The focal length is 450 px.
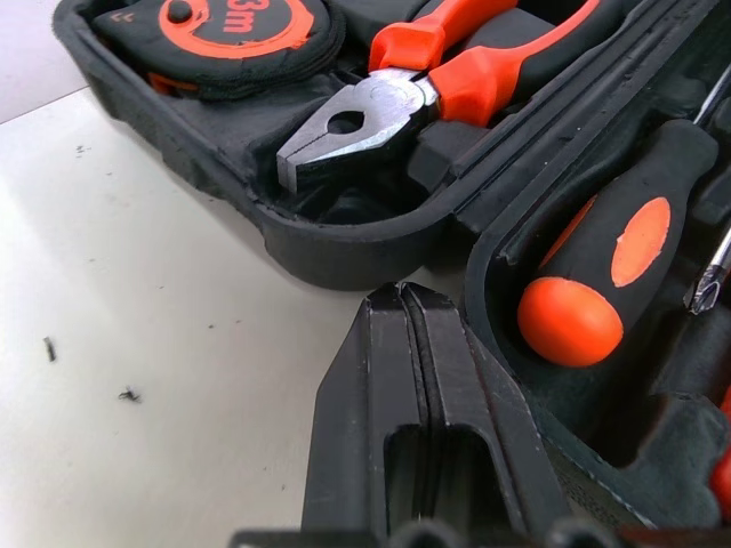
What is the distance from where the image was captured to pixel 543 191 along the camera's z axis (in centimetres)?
9.7

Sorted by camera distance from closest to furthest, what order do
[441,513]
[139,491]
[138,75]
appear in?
[441,513], [139,491], [138,75]

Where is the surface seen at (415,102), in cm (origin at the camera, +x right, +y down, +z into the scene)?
(1.2, -4.2, 10.9)

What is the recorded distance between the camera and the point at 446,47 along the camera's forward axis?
4.90 inches

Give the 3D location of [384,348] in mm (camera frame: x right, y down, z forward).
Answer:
(3, 11, 68)

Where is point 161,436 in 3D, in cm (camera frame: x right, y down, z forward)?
(-4.4, 3.5, 9.6)

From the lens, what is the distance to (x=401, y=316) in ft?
0.257

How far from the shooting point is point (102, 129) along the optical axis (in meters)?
0.145

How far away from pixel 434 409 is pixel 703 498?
0.184 feet

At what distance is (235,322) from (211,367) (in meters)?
0.012

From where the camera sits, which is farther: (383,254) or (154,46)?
(154,46)

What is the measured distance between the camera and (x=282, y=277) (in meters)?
0.118

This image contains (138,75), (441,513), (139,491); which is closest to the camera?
(441,513)

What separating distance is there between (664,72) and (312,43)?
0.097m

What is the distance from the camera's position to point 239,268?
0.119m

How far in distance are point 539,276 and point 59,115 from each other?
156 millimetres

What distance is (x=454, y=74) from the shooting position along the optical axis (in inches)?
4.40

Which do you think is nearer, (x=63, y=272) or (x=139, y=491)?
(x=139, y=491)

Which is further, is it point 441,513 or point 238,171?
point 238,171

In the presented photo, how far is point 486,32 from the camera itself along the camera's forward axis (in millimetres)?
129

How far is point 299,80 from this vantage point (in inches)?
4.69

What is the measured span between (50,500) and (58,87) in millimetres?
135

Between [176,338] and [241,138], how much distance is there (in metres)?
0.050
